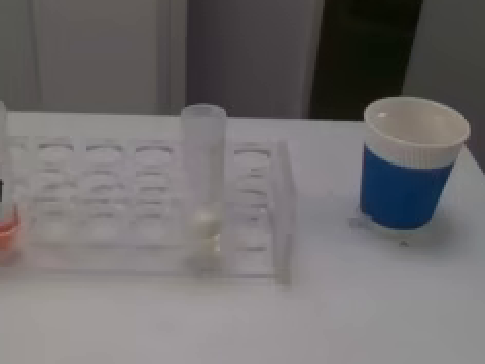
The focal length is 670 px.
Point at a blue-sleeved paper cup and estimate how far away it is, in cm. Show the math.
Position in the image: (418, 130)
Edge pixels: (411, 228), (418, 97)
Span in pixels = √((418 − 411)² + (228 − 97)²) = 131 px
Actual span ≈ 10.4 cm
Distance from the camera = focal length × actual span / span in pixels = 670 × 10.4 / 131 = 53.2 cm
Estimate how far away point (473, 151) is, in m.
1.750
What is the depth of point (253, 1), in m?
1.291
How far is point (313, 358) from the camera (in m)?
0.430
